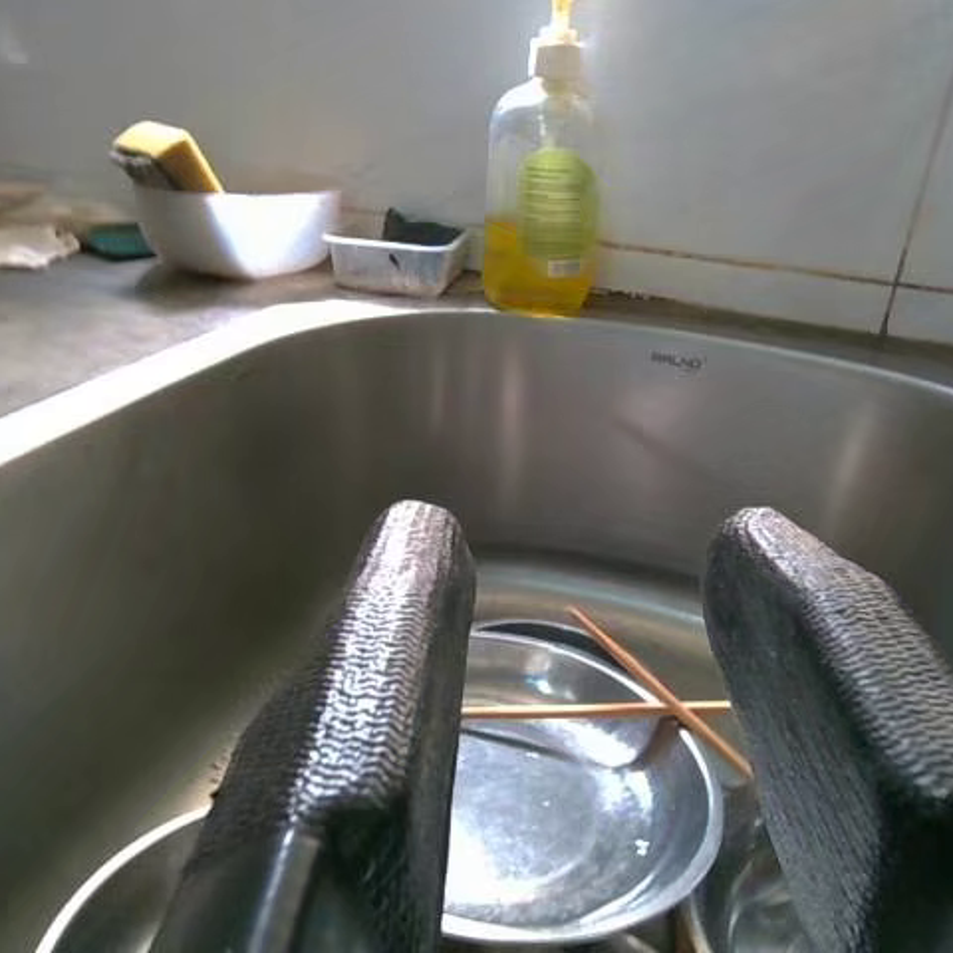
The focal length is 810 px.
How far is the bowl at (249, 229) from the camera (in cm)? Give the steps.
Physical size ~ 11.7 cm
Edges: (146, 232), (335, 227)
Size in the image = sqrt((335 - 146)**2 + (232 - 227)**2) = 189 px
Depth = focal length * physical size / size in the image = 810 * 11.7 / 189 = 50.1 cm
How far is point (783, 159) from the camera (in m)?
0.49
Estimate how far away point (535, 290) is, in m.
0.50
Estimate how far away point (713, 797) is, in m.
0.36
